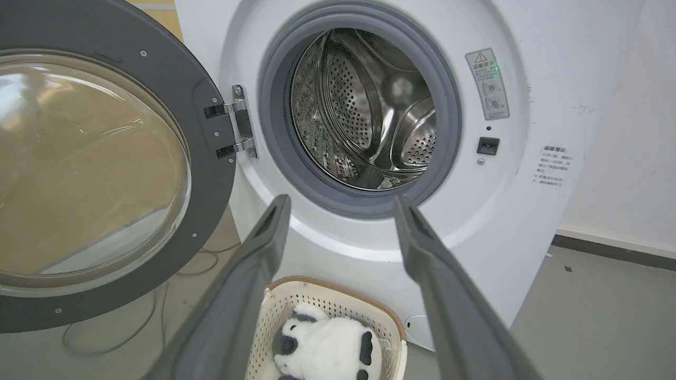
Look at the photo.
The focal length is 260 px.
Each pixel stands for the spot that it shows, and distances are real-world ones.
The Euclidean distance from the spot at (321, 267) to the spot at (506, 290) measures 34 centimeters.
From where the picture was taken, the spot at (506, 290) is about 39 centimeters away.
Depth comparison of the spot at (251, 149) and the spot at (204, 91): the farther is the spot at (251, 149).
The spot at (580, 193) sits 68 centimeters from the camera.
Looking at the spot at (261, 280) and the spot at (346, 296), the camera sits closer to the spot at (261, 280).
